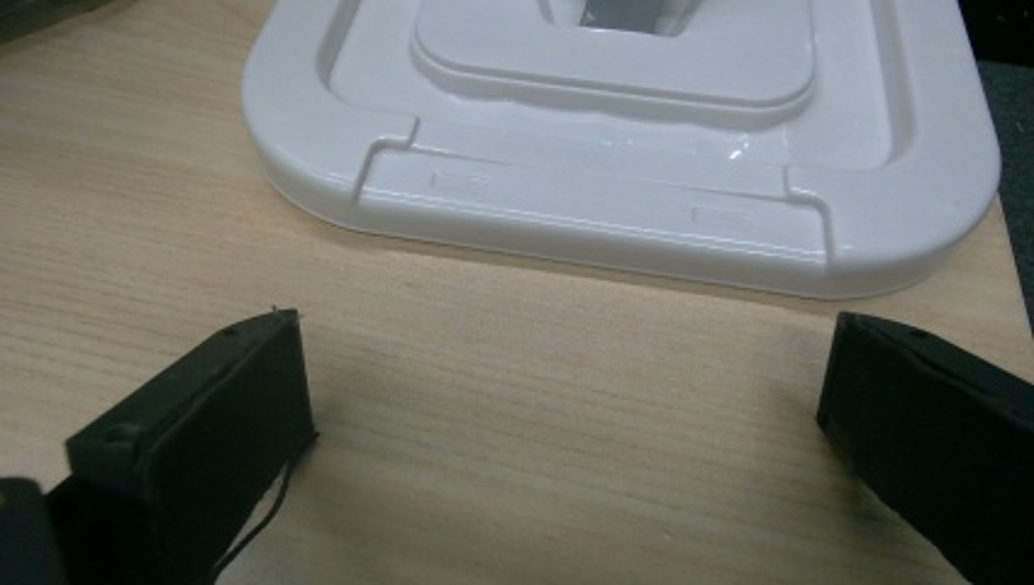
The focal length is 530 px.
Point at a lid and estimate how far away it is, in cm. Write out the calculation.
Location: (610, 184)
Endpoints: (259, 149), (998, 149)
Apparent size = 998 − 259 = 739 px
True size ≈ 15.4 cm
Depth = focal length × true size / apparent size = 530 × 15.4 / 739 = 11.0 cm
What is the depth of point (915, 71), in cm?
12.0
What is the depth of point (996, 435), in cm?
5.7
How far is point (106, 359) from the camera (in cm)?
10.2
